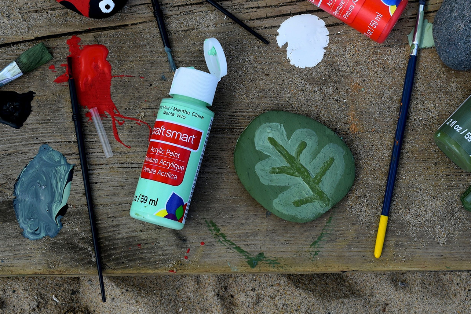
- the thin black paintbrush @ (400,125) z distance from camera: 35.2 centimeters
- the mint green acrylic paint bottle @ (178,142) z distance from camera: 32.4 centimeters
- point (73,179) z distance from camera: 35.2 centimeters
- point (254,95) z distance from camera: 35.9 centimeters
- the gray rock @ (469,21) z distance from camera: 33.2 centimeters
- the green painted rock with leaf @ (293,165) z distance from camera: 34.8 centimeters
